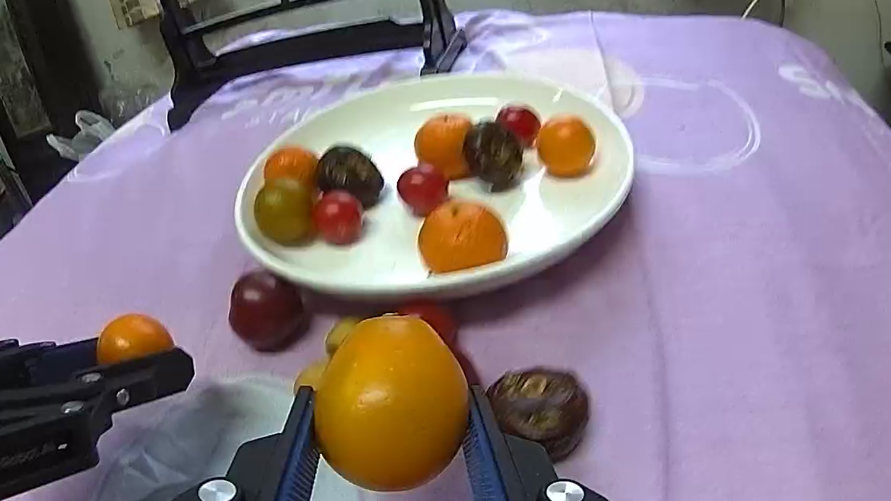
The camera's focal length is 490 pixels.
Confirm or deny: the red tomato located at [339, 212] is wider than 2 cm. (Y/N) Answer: Y
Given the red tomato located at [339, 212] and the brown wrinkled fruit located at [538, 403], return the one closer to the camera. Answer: Of the red tomato located at [339, 212] and the brown wrinkled fruit located at [538, 403], the one in front from the camera's view is the brown wrinkled fruit.
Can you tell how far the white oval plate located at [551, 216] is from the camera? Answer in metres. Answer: The range from the camera to the white oval plate located at [551, 216] is 0.276 m.
